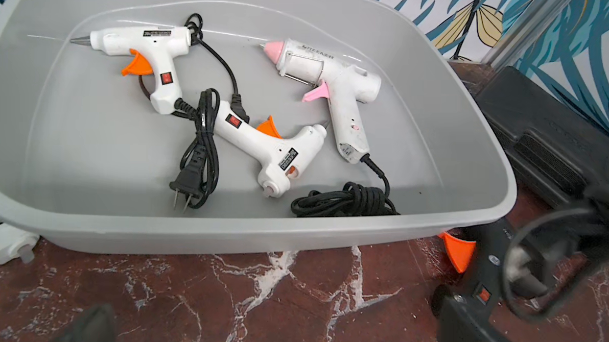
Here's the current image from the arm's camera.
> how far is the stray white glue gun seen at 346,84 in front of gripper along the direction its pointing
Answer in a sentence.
The approach-axis offset between the TCP and the stray white glue gun seen at 346,84 is 0.354 m.
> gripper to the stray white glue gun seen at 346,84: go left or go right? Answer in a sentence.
To line up with the stray white glue gun seen at 346,84, the gripper must shift right.
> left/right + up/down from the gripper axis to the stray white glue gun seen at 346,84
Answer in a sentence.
To line the gripper up with the stray white glue gun seen at 346,84 in its own frame, it should move 0.092 m to the right and 0.072 m down.
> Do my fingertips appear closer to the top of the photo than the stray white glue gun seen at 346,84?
No.
